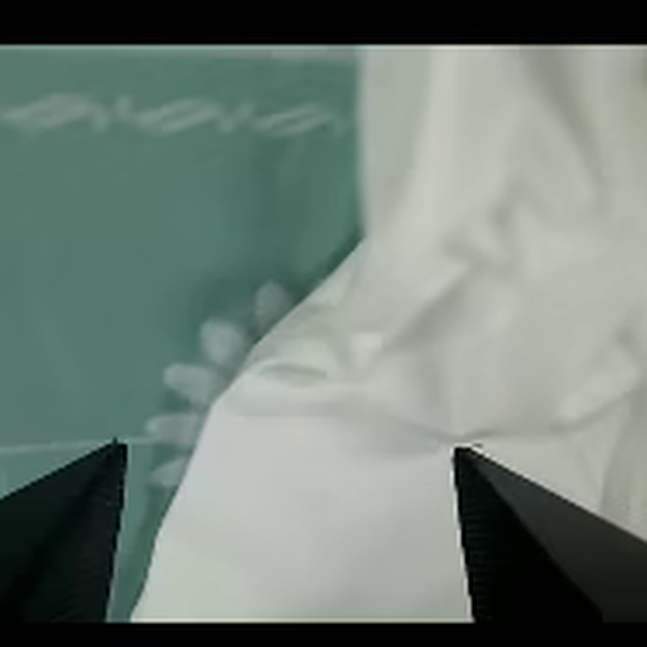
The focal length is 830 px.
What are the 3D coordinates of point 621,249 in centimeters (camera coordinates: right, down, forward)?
(11.1, -2.7, 31.1)

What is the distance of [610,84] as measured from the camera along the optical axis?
11.17 inches

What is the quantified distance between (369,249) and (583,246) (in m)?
0.084

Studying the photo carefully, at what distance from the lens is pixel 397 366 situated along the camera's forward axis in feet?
0.984

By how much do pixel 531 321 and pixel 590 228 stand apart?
0.039 m

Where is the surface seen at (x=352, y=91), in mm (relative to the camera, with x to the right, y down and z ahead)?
(9, -71, 254)

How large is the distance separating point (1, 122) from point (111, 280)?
0.180 ft

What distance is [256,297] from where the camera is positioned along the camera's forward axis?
27.0 centimetres

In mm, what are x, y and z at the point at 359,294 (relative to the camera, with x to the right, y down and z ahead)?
(12, -10, 281)

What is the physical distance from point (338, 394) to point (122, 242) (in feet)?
0.311

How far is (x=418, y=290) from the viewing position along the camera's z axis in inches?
11.32

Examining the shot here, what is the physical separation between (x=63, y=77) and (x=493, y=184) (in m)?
0.142

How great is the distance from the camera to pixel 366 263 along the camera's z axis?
0.910 feet

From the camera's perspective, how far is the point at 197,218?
0.829 feet

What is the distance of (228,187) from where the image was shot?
25.2 cm

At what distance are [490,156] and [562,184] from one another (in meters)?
0.032

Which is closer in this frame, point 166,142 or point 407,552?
point 166,142

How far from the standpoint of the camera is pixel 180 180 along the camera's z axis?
246 millimetres

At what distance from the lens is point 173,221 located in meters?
0.251
